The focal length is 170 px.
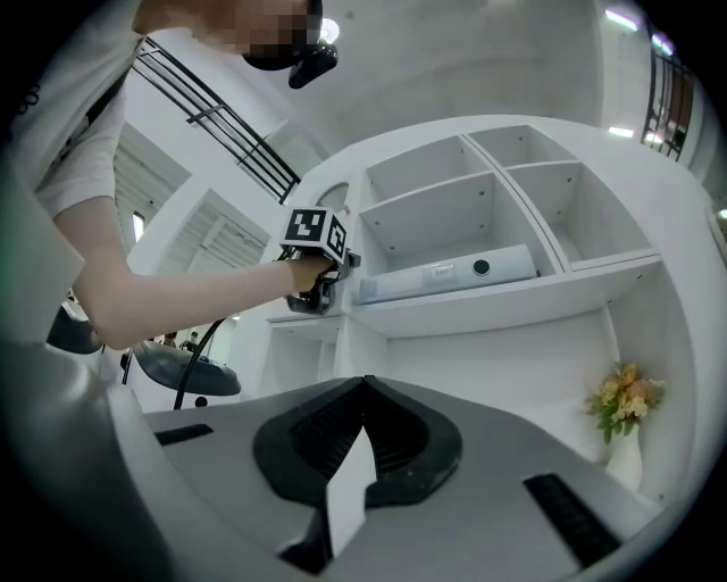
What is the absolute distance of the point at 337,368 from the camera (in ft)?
1.01

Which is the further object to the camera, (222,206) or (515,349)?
(222,206)

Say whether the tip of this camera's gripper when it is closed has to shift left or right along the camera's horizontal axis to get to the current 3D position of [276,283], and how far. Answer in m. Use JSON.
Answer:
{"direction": "left", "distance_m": 0.104}

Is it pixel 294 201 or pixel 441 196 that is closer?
pixel 441 196

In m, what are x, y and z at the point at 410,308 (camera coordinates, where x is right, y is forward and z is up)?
(0.083, 0.297, -0.028)

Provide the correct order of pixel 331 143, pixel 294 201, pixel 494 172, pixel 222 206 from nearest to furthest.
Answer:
1. pixel 494 172
2. pixel 222 206
3. pixel 294 201
4. pixel 331 143

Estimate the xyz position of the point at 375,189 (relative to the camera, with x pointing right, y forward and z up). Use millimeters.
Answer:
(50, 682, 449)

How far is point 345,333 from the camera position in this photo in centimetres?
33.8

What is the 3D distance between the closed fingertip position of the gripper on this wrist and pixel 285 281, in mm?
157

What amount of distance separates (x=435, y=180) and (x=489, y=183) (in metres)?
0.35

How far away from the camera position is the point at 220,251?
2.13 m

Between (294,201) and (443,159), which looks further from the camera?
(294,201)

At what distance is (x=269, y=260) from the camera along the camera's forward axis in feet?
4.34

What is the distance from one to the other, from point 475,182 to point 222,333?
22.749 feet

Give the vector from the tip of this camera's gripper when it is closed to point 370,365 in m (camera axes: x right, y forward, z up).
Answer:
(0.024, 0.295, -0.125)

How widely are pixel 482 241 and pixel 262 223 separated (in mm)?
1887

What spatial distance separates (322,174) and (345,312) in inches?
81.00

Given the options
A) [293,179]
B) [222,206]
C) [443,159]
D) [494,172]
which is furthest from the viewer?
[293,179]

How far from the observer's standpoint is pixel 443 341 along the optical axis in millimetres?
442

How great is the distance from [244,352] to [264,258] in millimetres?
867

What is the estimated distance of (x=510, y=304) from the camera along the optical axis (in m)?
0.25

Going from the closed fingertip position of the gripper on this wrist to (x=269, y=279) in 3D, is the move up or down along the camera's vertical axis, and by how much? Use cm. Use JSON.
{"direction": "up", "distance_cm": 7.0}

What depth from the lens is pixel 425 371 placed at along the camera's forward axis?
0.43 m

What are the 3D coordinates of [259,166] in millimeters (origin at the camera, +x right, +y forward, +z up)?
(-1453, 1869, 1759)

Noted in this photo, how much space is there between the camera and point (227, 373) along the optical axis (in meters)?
0.61

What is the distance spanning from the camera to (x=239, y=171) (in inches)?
51.88

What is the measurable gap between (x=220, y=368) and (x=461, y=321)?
2.936 ft
